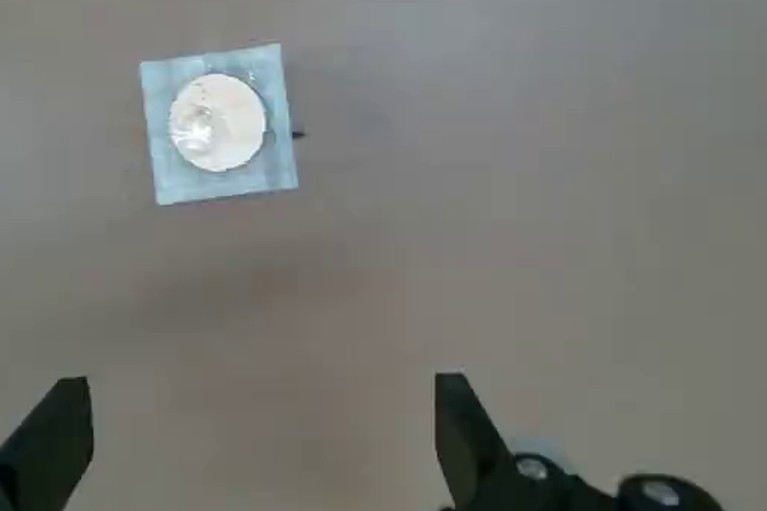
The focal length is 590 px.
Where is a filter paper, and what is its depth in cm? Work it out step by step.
Position in the image: (219, 124)
Opposite edges: (208, 53), (228, 196)
Size in the image = √((228 - 208)² + (196 - 53)²) = 144 px
Physical size ≈ 12.6 cm
Depth = focal length × physical size / size in the image = 590 × 12.6 / 144 = 51.6 cm
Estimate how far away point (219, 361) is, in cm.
66.3
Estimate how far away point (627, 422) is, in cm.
63.4
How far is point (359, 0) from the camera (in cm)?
60.1
